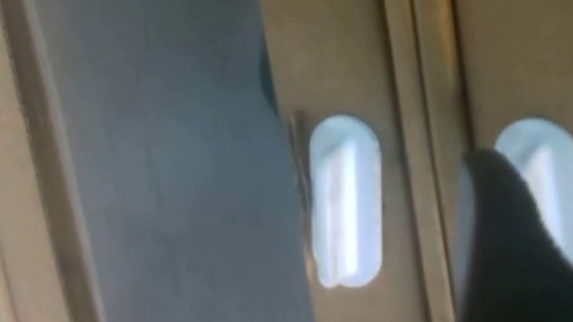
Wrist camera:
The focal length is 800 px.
Input: For a two-finger grasp, how wide is the white oval cut-out at x=346, y=172? Tell me briefly.
Output: The real width of the white oval cut-out at x=346, y=172 is roughly 0.6 inches.
Input: From the image, estimate how long the white oval cut-out at x=346, y=172 really is. Tell me briefly.
Output: Tip to tip, the white oval cut-out at x=346, y=172 measures about 1.5 inches.
